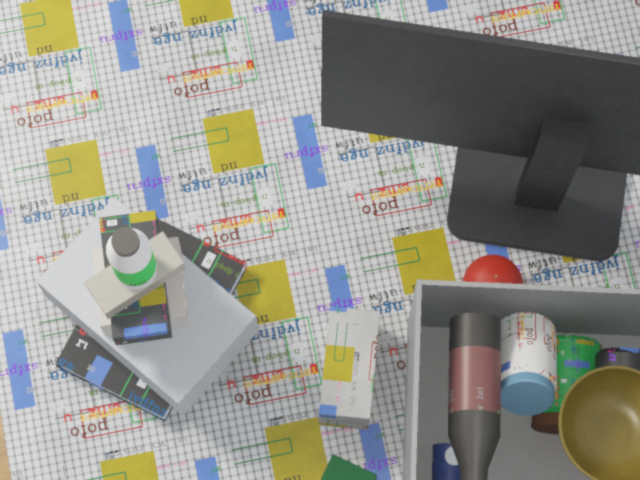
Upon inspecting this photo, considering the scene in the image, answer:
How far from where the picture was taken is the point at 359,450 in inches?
86.72

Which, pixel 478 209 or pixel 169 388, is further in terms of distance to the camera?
pixel 478 209

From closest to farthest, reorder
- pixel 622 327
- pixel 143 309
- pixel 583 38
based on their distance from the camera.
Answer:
pixel 143 309 < pixel 622 327 < pixel 583 38

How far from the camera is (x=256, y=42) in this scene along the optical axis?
234.5 cm

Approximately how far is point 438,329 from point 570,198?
0.241m

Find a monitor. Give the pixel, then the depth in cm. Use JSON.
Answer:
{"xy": [499, 115], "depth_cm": 204.5}

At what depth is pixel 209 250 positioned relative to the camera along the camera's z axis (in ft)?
7.342

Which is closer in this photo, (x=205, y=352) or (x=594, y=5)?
(x=205, y=352)

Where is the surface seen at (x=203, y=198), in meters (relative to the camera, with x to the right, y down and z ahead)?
(-0.149, -0.053, 2.288)

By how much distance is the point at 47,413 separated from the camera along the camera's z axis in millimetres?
2214

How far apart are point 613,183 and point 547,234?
110mm

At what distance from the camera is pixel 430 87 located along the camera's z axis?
78.52 inches

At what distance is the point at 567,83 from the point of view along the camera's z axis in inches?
75.43

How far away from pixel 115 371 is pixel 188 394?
0.422ft

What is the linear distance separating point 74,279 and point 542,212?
59.9 centimetres

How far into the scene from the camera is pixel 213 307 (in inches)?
83.88

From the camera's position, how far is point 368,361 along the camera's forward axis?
2149 mm

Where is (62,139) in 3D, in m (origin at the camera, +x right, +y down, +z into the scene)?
(-0.333, -0.130, 2.309)
